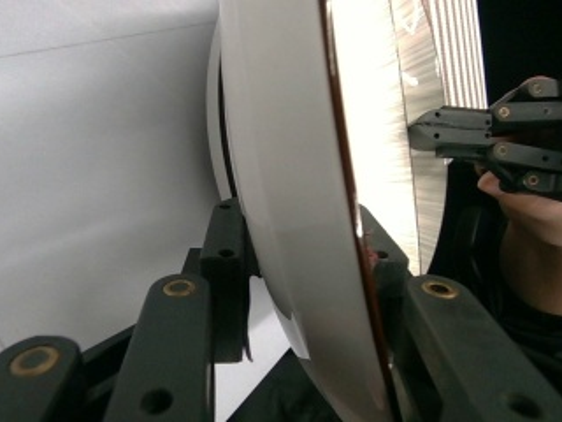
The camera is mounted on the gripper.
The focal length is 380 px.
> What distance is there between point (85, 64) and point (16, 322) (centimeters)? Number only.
7.8
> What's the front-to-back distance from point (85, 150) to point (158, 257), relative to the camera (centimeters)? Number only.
2.0
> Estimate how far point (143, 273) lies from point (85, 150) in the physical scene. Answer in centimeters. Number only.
4.5
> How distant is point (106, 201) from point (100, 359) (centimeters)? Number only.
6.7
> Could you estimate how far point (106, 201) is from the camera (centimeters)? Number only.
11.7
